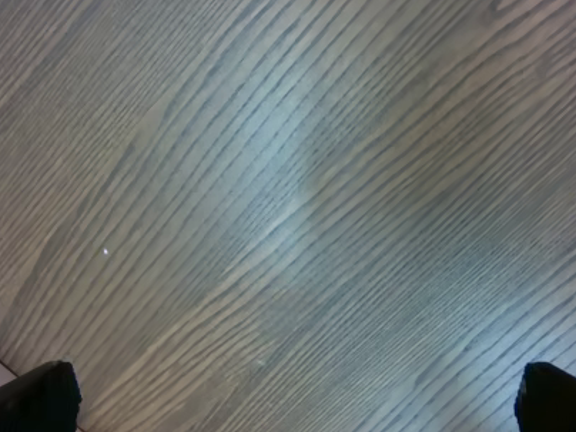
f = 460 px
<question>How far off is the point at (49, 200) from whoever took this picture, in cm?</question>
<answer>Approx. 37 centimeters</answer>
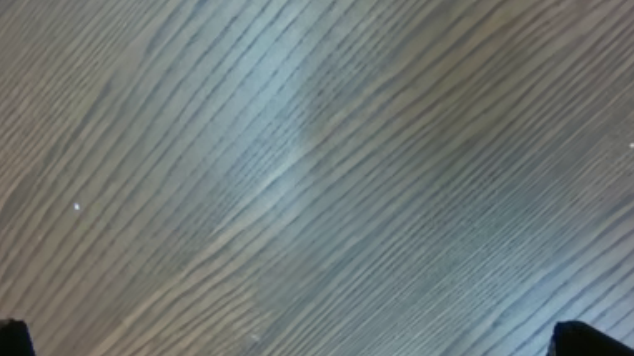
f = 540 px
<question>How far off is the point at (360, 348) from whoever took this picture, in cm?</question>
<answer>Approx. 38 centimeters</answer>
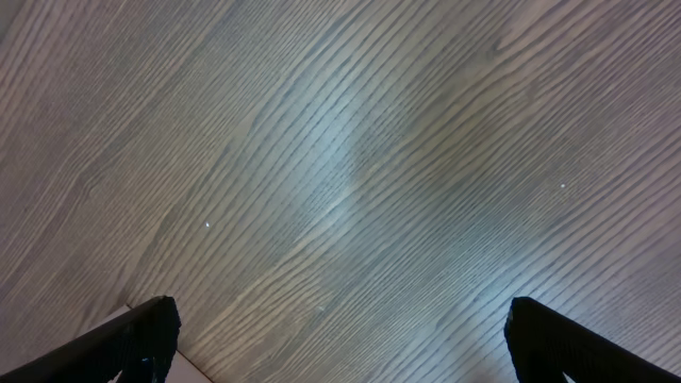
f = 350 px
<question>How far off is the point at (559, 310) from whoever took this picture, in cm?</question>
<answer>Approx. 35 centimeters</answer>
